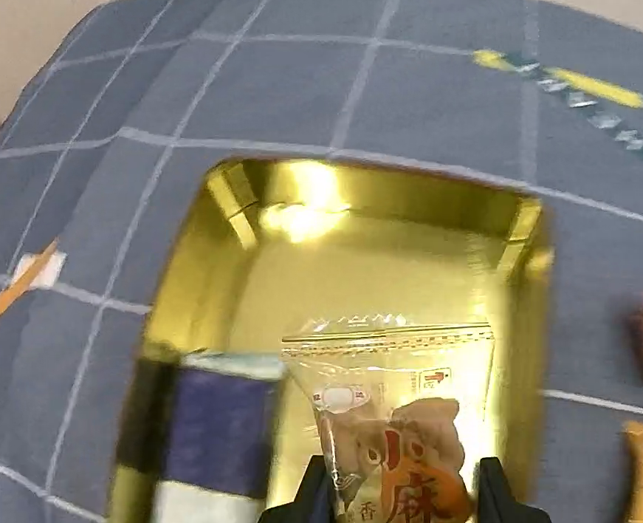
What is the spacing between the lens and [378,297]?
0.784ft

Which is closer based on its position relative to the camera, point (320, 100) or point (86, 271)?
point (86, 271)

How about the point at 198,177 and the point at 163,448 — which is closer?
the point at 163,448

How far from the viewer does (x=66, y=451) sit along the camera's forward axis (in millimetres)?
224

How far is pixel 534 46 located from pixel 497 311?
0.24m

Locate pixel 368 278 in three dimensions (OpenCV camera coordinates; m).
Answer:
(0.025, 0.009, 0.244)

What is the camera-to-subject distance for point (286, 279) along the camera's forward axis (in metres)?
0.25

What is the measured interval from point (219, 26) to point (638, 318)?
41.3 centimetres

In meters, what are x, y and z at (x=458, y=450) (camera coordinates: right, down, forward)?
(0.033, 0.045, 0.100)

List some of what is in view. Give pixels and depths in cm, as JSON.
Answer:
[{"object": "toffee tin", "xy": [379, 251], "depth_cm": 25.1}]

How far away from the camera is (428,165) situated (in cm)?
27.5

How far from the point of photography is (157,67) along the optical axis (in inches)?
14.81

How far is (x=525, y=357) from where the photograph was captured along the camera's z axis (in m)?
0.19

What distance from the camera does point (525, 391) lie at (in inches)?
6.95

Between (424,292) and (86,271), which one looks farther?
(86,271)

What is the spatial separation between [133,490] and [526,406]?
0.608 feet

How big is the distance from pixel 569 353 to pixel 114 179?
317 mm

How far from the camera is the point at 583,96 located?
0.952 feet
